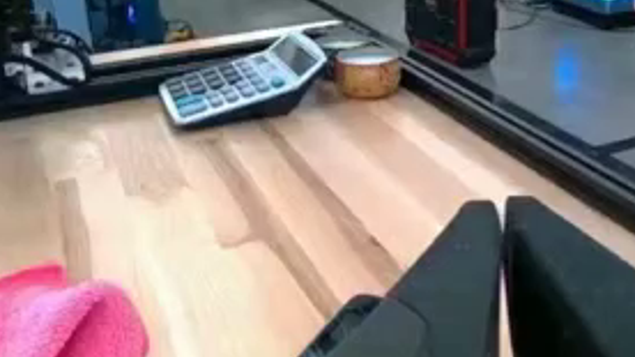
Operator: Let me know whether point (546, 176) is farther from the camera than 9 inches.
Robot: Yes.
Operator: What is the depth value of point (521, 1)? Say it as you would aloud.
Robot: One hundred seventy inches.
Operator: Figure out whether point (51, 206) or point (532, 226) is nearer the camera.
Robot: Point (532, 226).
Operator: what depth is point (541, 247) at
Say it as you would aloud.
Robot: Three inches.
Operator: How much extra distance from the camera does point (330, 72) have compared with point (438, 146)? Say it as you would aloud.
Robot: Six inches.
